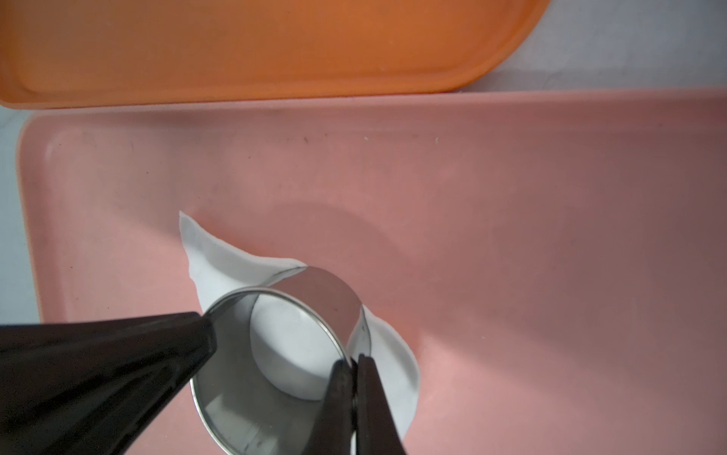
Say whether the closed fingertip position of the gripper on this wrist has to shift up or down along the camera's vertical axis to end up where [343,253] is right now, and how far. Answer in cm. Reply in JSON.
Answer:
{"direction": "up", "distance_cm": 3.8}

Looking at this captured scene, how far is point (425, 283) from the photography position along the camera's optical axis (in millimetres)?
118

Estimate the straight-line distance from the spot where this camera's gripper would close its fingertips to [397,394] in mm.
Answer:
37

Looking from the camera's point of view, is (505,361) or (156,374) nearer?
(156,374)

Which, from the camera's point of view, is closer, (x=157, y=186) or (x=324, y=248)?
(x=324, y=248)

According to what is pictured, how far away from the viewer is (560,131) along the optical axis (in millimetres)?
96

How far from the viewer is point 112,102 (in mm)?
154

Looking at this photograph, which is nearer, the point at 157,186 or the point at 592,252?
the point at 592,252

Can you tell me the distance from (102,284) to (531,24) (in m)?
0.275

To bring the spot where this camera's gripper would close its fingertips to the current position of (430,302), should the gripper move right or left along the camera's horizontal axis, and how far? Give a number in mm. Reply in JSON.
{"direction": "right", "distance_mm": 35}

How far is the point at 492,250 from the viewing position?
0.109 m

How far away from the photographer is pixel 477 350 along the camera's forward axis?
0.116 m

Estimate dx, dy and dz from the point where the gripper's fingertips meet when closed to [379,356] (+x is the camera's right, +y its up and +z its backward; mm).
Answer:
(11, -5, -21)

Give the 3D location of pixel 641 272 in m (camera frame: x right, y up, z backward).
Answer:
(0.109, -0.016, -0.096)

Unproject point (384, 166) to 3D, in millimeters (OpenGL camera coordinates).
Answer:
(14, 26, -116)

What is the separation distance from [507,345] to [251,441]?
0.119m

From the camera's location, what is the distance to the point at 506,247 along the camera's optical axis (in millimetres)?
107

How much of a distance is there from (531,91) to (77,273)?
288mm

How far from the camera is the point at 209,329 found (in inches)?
4.11

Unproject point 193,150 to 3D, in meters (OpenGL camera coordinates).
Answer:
(-0.090, 0.040, -0.142)

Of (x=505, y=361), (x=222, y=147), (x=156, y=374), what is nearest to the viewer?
(x=156, y=374)

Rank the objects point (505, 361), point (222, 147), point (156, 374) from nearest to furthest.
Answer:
point (156, 374)
point (505, 361)
point (222, 147)

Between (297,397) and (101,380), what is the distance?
0.275 ft

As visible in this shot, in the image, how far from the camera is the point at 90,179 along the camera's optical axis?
16.5cm

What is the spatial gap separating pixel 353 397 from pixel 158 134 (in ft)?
0.543

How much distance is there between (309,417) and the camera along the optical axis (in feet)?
0.403

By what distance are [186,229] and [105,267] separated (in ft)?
0.273
